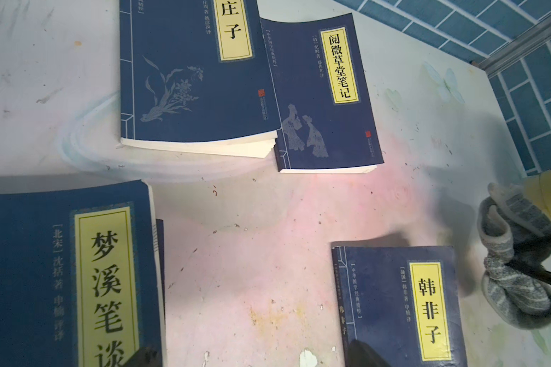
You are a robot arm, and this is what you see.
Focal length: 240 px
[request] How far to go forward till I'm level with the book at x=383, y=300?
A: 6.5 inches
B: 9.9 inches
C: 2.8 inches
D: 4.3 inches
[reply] D
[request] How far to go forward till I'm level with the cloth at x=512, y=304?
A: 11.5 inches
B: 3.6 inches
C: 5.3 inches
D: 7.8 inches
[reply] C
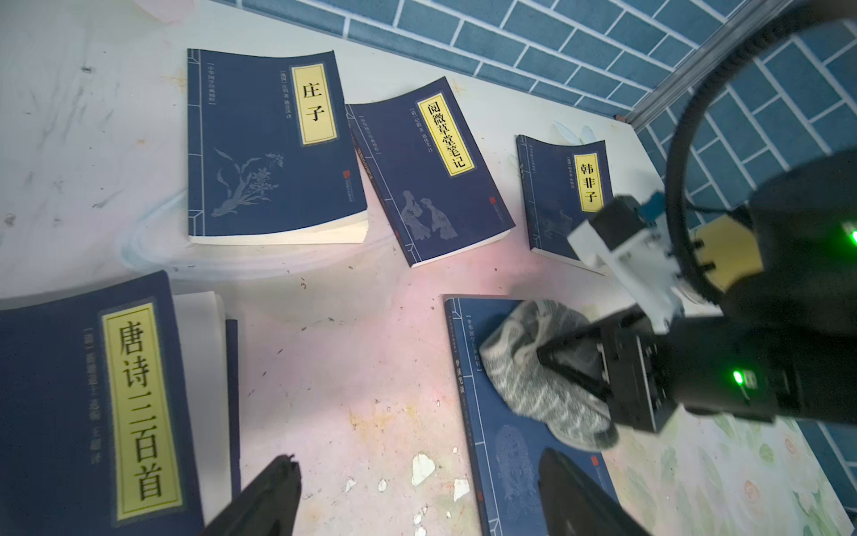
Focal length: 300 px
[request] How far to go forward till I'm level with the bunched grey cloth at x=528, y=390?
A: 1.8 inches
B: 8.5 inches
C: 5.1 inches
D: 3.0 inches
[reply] C
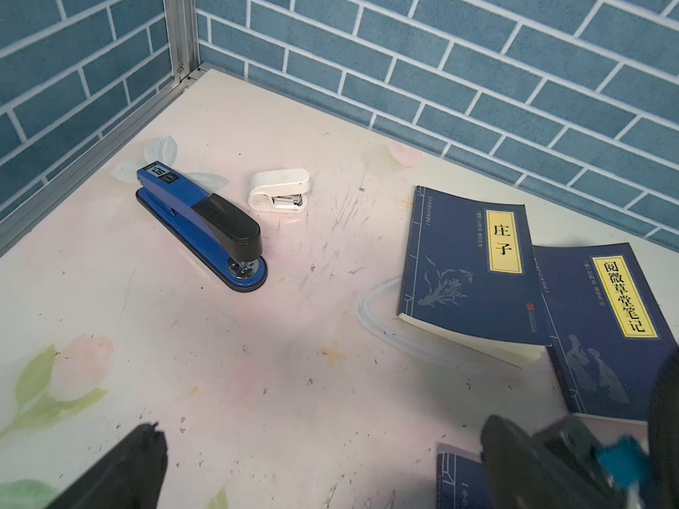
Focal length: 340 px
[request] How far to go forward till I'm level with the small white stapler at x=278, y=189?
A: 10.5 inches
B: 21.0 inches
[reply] A
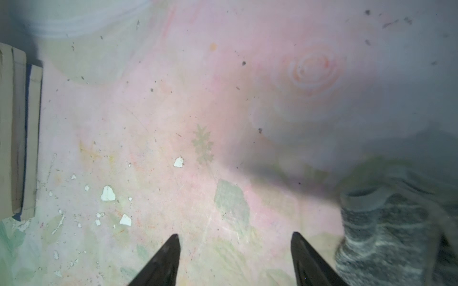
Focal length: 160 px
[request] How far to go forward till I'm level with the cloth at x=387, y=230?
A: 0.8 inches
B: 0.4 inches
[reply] A
